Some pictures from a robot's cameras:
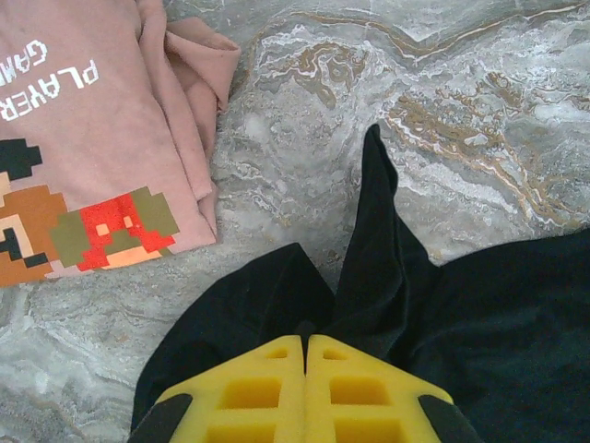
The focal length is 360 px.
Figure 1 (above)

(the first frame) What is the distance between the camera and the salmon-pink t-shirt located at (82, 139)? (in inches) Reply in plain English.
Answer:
Somewhere near 9.1 in.
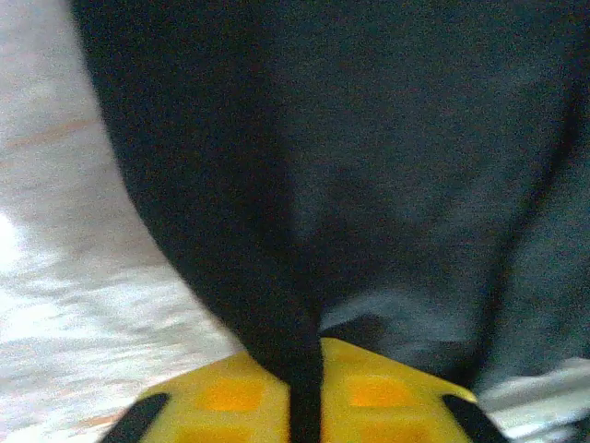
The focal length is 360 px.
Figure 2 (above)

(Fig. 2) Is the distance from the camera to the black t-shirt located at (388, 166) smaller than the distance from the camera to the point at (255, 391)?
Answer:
no
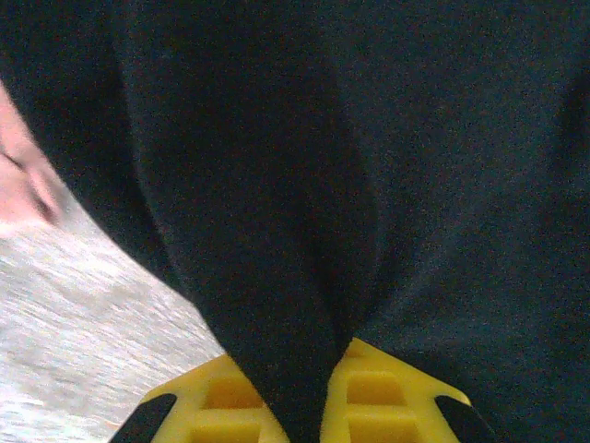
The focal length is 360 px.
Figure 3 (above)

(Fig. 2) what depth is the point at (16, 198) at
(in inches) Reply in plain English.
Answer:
Estimated at 2.6 in.
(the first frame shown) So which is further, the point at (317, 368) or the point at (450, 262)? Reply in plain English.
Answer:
It would be the point at (450, 262).
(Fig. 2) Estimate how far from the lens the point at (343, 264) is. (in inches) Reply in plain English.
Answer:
That's 3.8 in.
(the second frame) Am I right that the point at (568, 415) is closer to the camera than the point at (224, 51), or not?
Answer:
no
